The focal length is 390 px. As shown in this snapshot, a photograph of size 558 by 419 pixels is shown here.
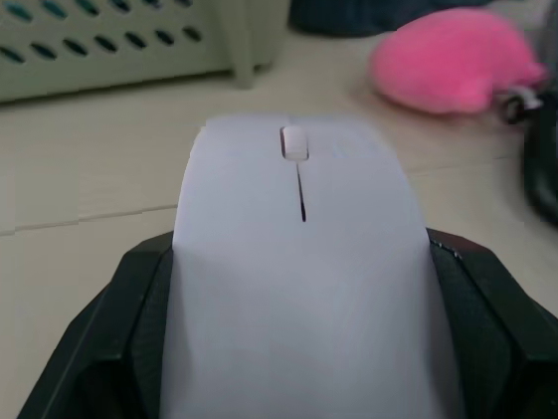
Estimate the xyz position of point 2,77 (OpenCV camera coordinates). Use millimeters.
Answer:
(-177, -84, 242)

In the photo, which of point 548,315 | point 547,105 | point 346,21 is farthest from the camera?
point 346,21

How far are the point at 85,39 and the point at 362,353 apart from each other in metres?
0.251

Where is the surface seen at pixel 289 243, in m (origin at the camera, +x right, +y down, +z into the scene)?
(0.002, 0.007, 0.084)

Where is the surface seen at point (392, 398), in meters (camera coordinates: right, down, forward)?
(0.020, 0.034, 0.071)

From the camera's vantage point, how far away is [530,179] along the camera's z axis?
21.0 cm

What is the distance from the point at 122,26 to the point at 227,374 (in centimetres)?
23.4

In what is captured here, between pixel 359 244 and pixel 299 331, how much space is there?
0.023m

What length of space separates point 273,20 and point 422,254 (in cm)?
20.5

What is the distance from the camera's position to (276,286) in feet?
0.259

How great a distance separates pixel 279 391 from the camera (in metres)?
0.070

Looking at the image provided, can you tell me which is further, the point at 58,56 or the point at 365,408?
the point at 58,56

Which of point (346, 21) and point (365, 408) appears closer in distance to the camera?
point (365, 408)

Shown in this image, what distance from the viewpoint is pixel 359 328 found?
0.076 meters

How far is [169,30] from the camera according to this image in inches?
9.55

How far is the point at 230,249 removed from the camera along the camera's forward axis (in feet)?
0.271

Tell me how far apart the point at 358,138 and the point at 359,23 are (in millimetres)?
269

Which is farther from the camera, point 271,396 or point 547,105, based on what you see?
point 547,105

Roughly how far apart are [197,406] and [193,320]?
0.015 metres

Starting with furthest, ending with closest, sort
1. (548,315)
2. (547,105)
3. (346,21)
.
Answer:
(346,21) → (547,105) → (548,315)

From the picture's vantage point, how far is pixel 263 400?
0.228 feet

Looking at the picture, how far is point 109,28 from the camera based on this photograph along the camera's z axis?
235 millimetres

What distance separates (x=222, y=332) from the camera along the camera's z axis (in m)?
0.074
